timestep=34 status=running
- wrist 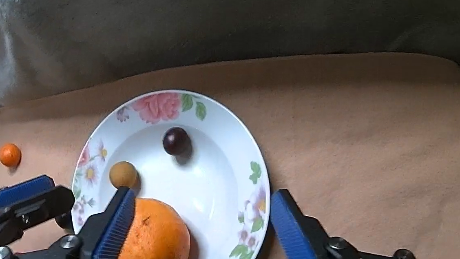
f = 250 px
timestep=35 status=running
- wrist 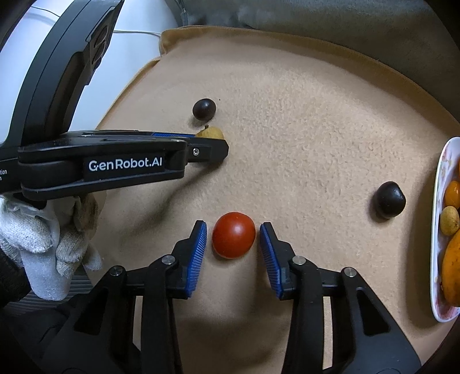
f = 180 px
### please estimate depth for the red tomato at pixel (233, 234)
113 millimetres

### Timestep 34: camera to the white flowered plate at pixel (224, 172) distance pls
194 millimetres

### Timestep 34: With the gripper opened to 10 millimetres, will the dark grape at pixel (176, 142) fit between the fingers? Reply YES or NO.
NO

